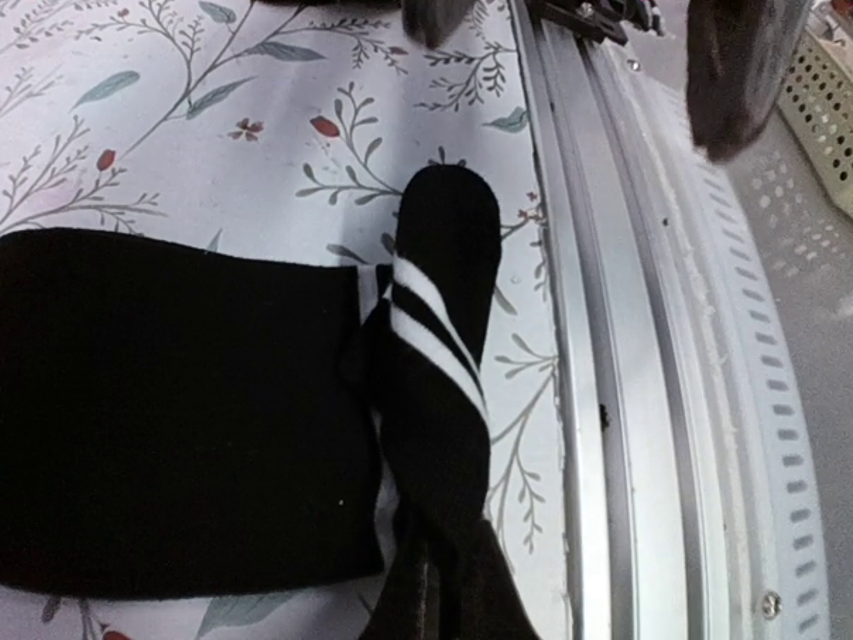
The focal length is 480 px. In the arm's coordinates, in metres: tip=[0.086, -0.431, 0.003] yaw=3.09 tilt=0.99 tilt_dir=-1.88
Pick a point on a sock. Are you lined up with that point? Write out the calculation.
Sock: pixel (189, 452)
Where the gripper would land, going straight down: (438, 538)
Gap right in the image ≈ -0.055 m
Gap up in the image ≈ 0.012 m
Image right, in the arm's axes = (cos(yaw), sin(yaw)) = (cos(3.09), sin(3.09)) = (-0.999, 0.052)
Image up, in the arm's axes = (-sin(yaw), cos(yaw)) = (-0.052, -0.999)
Move = gap right × image right + gap up × image up = -0.055 × (-0.999, 0.052) + 0.012 × (-0.052, -0.999) = (0.054, -0.015) m
Goal = tip + move = (0.086, -0.431) + (0.054, -0.015) = (0.140, -0.446) m
Length of the move = √(0.054² + (-0.015)²) = 0.056 m
Lined up (within 0.02 m)? 0.056 ≥ 0.02, so no
